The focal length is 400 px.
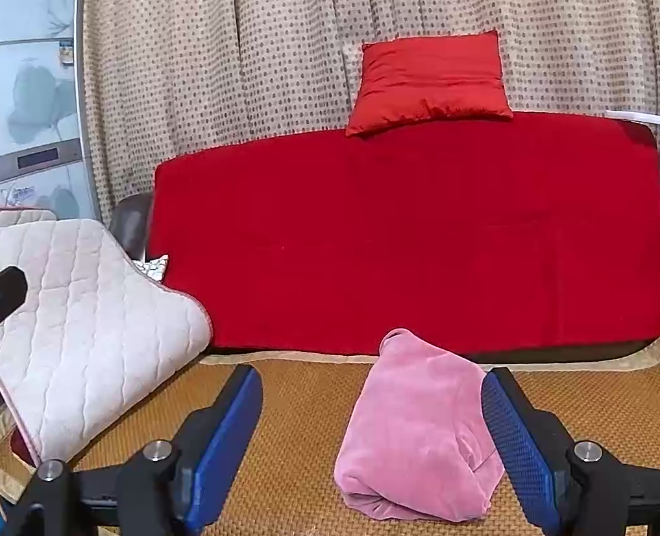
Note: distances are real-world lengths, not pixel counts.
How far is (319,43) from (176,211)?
2.175ft

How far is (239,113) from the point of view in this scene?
121.9cm

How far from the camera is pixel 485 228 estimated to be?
2.671ft

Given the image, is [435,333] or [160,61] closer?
[435,333]

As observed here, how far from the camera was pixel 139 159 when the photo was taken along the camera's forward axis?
1373mm

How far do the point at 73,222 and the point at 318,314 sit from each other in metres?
0.797

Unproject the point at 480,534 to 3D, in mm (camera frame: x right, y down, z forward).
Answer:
(165, 311, 363)

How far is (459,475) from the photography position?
378mm

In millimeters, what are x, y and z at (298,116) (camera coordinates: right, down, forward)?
(-103, -469, 1185)

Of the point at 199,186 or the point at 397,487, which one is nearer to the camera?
the point at 397,487

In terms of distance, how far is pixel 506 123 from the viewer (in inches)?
32.60

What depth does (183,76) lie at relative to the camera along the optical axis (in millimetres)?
1212

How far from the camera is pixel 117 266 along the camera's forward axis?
1.036 m

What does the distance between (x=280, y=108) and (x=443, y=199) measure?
2.073ft

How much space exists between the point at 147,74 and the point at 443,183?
1127mm

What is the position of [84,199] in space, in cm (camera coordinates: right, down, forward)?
(-98.8, -26.4, 136.8)

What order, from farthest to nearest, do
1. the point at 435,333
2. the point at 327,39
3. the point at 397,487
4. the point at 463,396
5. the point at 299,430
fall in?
the point at 327,39 > the point at 435,333 > the point at 299,430 > the point at 463,396 > the point at 397,487

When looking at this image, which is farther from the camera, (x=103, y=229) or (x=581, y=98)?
(x=103, y=229)

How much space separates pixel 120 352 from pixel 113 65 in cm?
115.5

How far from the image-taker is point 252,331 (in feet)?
3.037

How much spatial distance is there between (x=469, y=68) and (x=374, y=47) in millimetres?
308

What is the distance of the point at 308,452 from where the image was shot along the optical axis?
1.853ft

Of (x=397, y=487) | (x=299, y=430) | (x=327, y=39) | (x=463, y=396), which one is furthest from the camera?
(x=327, y=39)
